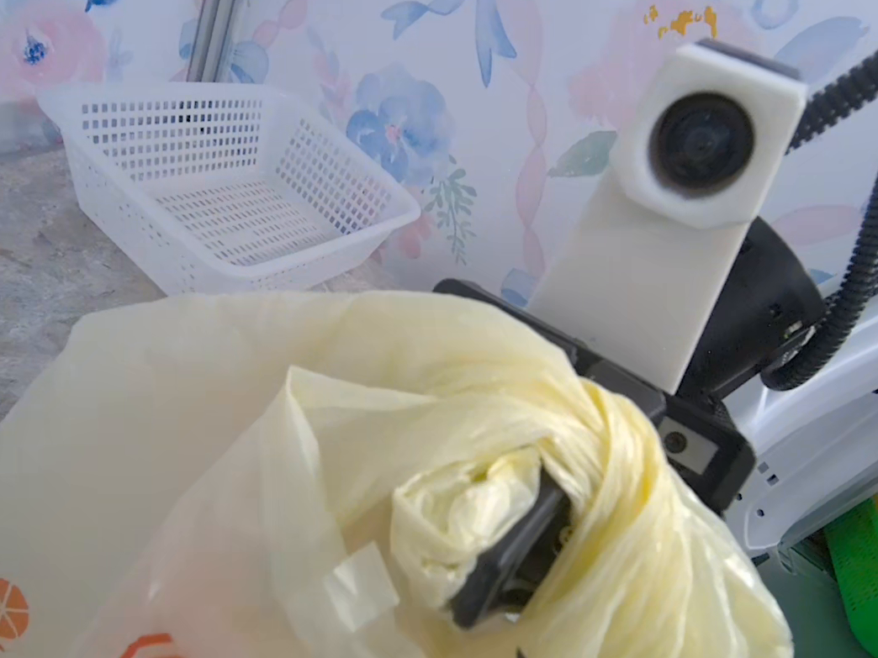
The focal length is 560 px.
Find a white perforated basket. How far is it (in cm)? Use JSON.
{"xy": [221, 183], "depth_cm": 71.7}
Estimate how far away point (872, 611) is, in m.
0.693
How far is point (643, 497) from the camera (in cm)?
11.0
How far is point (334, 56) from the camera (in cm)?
74.3
